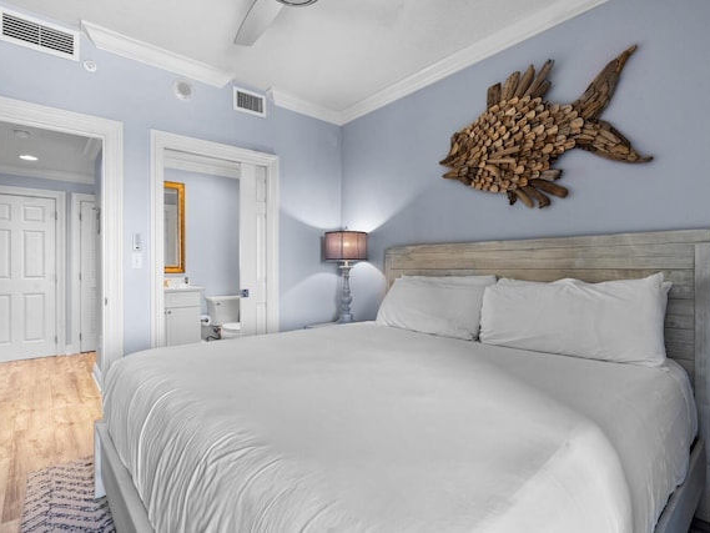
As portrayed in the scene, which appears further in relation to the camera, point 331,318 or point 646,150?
point 331,318

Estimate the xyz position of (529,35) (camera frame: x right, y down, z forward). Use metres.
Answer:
(1.04, -1.37, 2.37)

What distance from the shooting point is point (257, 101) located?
3.21m

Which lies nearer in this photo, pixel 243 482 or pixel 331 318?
pixel 243 482

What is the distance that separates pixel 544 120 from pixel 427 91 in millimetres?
1044

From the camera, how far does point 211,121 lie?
2.96 m

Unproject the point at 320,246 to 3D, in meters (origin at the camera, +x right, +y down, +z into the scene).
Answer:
(-0.33, -0.19, 3.66)

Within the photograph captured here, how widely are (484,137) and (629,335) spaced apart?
1.44 metres

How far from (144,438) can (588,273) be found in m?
2.12

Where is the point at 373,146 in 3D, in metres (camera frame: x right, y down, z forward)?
(0.16, -1.05, 3.45)

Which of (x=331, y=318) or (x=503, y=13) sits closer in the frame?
(x=503, y=13)

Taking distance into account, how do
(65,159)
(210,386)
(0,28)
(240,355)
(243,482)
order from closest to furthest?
(243,482) < (210,386) < (240,355) < (0,28) < (65,159)

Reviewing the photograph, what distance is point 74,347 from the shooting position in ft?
16.4

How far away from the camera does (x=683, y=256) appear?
5.87ft

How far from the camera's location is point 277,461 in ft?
2.73

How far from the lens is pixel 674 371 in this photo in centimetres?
160

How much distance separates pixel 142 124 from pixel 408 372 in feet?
7.98

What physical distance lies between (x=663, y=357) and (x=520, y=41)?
1917 mm

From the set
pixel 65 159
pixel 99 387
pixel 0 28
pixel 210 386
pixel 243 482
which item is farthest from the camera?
pixel 65 159

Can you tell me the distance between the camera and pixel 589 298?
5.98 ft

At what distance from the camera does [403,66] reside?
2.89 m

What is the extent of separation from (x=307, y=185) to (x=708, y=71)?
2.68 m

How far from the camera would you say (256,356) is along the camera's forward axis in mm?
1759
